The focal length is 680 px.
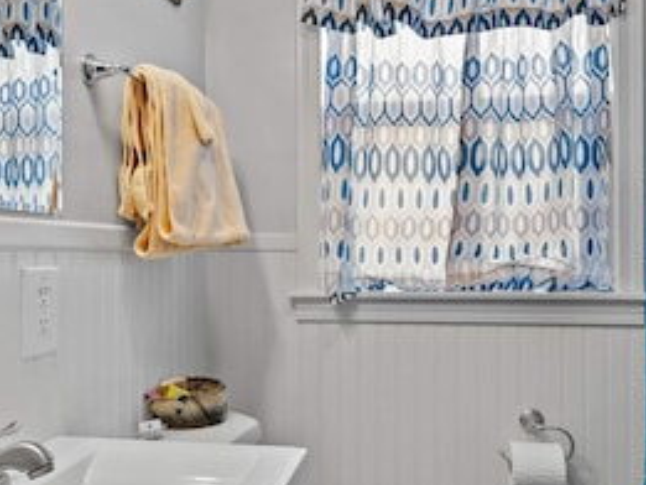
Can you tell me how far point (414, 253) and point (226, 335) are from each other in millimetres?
567

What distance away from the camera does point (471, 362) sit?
175cm

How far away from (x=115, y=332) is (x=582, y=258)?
114 centimetres

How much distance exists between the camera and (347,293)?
5.88 ft

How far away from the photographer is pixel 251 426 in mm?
1537

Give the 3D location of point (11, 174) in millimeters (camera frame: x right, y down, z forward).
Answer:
(-491, -104, 1086)

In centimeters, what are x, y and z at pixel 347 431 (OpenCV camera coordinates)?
(7, 52, 181)

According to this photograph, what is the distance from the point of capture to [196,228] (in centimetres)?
146

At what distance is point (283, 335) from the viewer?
185 cm

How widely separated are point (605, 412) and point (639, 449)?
0.40 ft

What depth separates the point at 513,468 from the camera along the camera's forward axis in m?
1.59

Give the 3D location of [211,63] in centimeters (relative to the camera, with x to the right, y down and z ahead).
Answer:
(-31, -50, 193)

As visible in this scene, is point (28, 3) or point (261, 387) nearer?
point (28, 3)

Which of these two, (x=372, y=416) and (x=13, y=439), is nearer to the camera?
(x=13, y=439)

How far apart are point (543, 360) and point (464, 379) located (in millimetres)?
207

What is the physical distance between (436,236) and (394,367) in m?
0.36

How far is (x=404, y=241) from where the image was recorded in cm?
179

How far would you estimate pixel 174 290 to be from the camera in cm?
167

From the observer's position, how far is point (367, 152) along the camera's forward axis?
182 cm

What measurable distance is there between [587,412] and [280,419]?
80 centimetres
